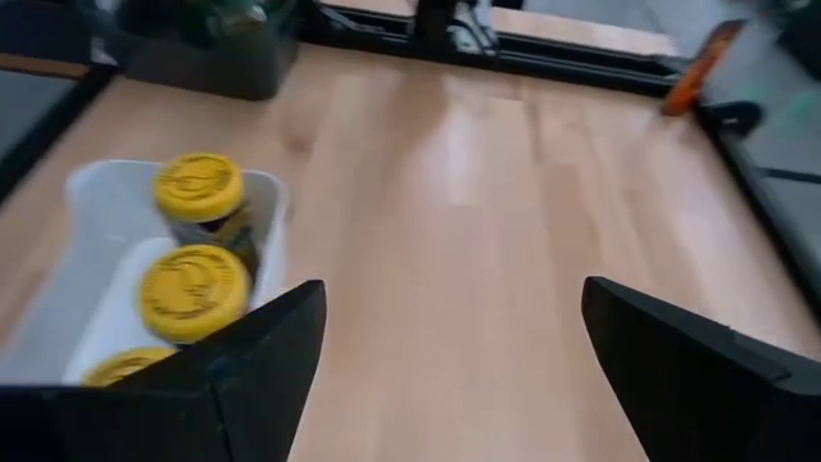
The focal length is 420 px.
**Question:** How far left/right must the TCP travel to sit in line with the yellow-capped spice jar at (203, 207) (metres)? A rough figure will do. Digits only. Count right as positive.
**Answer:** -0.12

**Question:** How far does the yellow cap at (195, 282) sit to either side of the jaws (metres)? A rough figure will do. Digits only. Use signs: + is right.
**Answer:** -0.11

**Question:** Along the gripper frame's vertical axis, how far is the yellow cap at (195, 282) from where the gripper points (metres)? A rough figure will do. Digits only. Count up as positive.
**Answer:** -0.04

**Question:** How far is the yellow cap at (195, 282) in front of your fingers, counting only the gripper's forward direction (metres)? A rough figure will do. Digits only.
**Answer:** 0.08

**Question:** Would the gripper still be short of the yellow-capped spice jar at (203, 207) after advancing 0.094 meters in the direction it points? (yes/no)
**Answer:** Yes.

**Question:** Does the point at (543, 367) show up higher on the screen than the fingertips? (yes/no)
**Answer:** No.

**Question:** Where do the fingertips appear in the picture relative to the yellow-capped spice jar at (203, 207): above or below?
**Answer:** Below.

